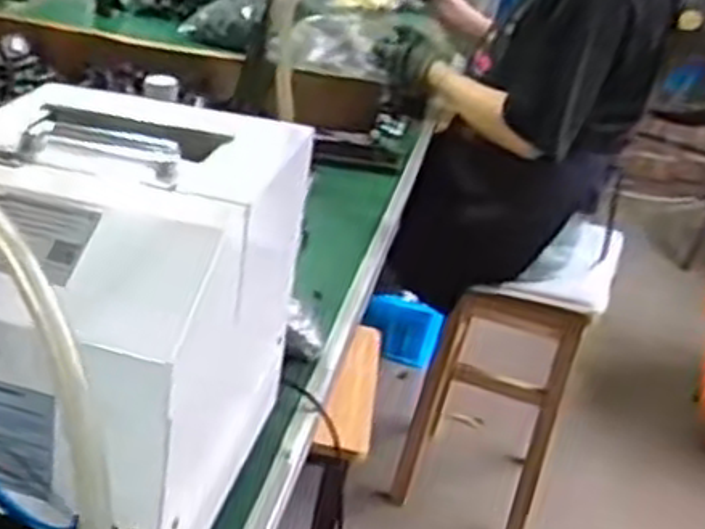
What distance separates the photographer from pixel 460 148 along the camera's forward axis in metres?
1.833

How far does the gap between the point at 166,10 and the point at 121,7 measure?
9.8cm

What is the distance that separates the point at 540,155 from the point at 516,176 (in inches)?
2.65

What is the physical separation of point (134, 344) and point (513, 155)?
1.229m

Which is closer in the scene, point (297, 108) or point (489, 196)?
point (297, 108)

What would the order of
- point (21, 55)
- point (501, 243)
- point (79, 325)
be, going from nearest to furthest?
point (79, 325)
point (21, 55)
point (501, 243)

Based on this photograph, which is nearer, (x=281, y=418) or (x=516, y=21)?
(x=281, y=418)

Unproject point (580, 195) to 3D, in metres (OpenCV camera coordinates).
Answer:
(0.352, -0.108, 1.731)

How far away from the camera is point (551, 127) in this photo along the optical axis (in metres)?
1.646

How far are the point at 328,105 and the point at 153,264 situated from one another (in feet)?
3.443

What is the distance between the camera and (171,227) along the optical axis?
59.7cm

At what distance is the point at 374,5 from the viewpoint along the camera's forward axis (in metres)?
2.574

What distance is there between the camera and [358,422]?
4.439ft

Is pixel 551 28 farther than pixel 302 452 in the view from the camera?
Yes

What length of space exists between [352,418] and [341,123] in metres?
0.482

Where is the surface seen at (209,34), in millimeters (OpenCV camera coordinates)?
(-282, -454, 2003)

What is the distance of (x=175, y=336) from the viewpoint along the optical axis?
55.3 cm

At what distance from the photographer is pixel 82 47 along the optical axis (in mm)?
1632

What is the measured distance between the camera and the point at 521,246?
1692 millimetres

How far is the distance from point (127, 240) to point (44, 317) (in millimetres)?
244

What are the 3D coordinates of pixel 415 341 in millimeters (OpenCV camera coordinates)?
(135, 177, 2387)

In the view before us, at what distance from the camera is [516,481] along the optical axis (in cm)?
193.2

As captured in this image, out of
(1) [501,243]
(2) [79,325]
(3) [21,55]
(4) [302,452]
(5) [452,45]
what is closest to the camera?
(2) [79,325]
